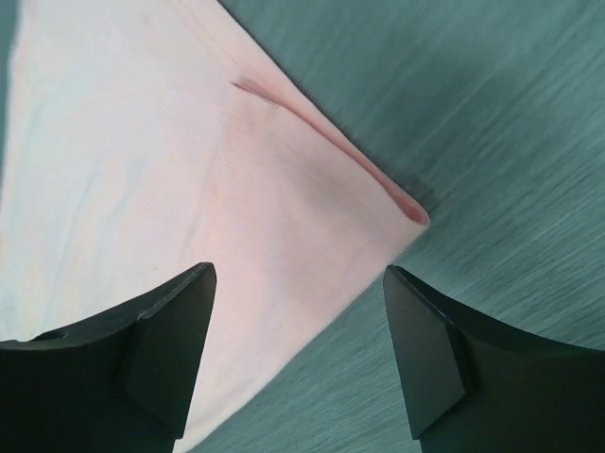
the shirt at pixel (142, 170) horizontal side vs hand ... Left
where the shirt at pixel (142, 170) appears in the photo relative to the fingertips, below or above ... Above
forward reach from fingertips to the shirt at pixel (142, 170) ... 13 cm
